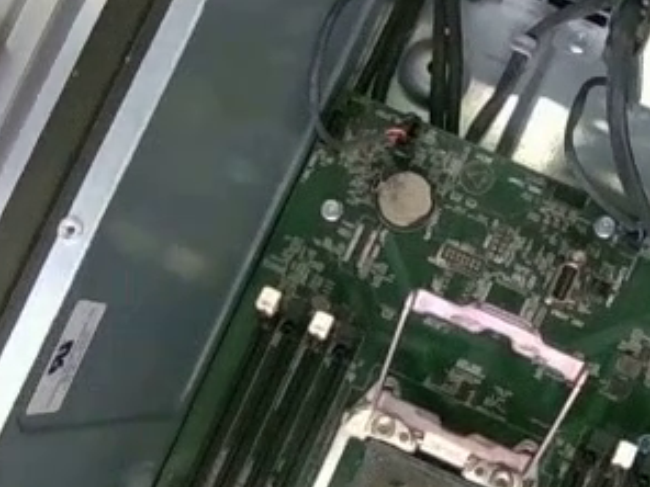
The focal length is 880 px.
| 3D distance between point x=273, y=336 and the cpu cover near x=471, y=360 | 7cm |
| measured distance point x=176, y=104 to point x=640, y=246 | 18cm |
| closest between the cpu cover near x=471, y=360 and point x=75, y=327 | point x=75, y=327 |
